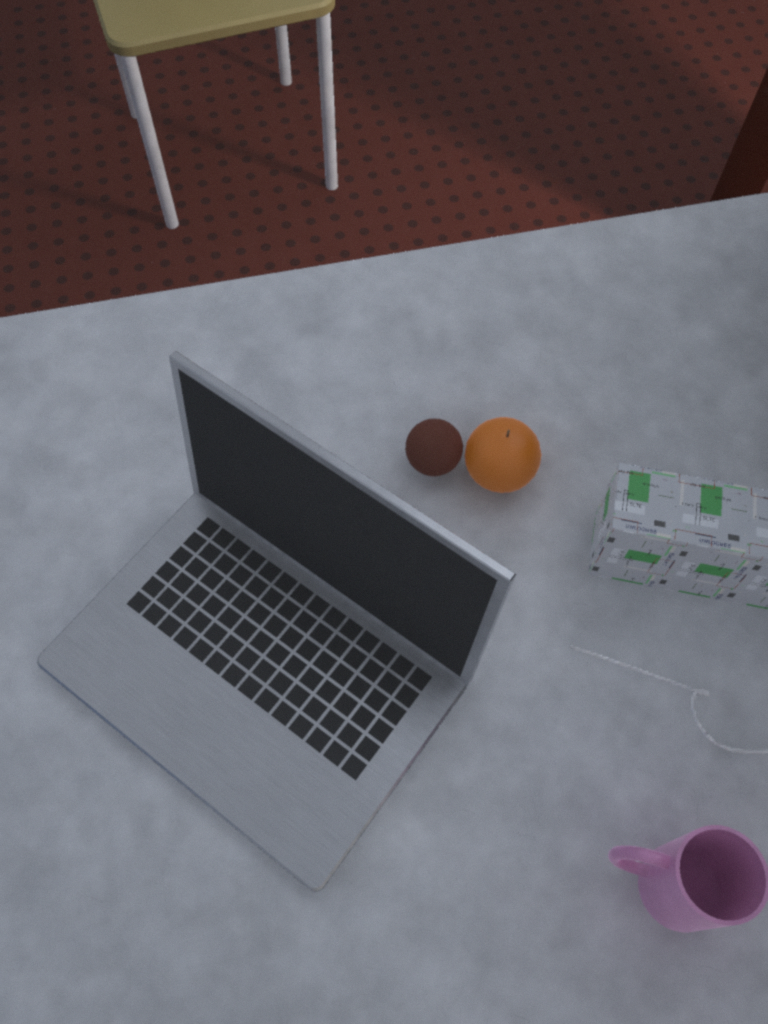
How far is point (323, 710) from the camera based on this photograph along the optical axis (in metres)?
0.788

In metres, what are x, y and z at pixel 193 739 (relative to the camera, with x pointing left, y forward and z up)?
(0.162, 0.777, -0.194)

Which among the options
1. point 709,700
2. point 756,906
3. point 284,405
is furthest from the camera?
point 284,405

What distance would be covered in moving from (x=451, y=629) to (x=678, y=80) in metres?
2.091

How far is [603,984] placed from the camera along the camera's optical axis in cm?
70.6

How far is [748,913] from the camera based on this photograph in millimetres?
643

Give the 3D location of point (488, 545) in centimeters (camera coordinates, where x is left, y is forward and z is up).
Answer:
(-10.0, 87.6, -3.2)

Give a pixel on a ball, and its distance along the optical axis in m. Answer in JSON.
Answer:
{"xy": [434, 447], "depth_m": 0.864}

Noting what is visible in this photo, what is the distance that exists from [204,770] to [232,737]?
3.5 centimetres

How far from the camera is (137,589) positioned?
839 mm

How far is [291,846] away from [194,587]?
246mm

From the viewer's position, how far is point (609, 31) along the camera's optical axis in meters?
2.401

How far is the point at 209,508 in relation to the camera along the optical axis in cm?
87.8

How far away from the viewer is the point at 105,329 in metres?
0.990

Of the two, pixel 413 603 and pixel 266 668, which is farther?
pixel 266 668

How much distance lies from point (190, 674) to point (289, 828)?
159 millimetres

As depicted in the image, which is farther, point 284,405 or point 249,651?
point 284,405

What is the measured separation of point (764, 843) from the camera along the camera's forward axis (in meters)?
0.754
